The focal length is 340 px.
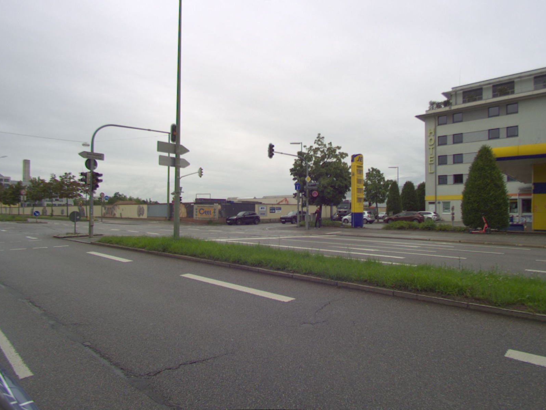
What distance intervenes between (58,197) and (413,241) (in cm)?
5689

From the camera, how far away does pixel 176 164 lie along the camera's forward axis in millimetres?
11632

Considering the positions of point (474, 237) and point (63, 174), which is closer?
point (474, 237)

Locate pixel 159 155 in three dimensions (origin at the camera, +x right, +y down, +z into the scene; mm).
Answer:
(-3795, -1595, 11329)

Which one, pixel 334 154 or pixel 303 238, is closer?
pixel 303 238

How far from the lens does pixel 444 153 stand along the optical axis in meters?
47.6

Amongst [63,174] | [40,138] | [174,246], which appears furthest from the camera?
[63,174]

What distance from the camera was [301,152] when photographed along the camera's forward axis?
100 ft

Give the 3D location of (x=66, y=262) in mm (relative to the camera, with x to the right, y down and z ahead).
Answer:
(-5680, 1551, 9307)

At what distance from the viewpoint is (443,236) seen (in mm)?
19321

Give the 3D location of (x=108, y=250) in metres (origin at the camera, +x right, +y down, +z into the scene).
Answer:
(-5.79, 1.55, 11.91)

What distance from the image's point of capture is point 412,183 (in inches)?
2052

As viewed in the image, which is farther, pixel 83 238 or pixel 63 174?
pixel 63 174

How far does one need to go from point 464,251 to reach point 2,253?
16481 mm

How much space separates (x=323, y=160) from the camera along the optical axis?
31.9 meters

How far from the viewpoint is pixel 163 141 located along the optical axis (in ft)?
37.6

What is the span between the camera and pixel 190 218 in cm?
4206

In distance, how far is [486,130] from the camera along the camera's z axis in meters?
44.3

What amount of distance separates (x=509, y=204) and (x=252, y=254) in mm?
19978

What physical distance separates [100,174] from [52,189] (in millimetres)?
46579

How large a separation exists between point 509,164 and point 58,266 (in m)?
28.8

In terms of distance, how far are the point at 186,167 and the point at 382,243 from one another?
9256 millimetres

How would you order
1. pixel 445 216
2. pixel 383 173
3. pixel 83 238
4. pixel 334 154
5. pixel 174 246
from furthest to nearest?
1. pixel 445 216
2. pixel 383 173
3. pixel 334 154
4. pixel 83 238
5. pixel 174 246
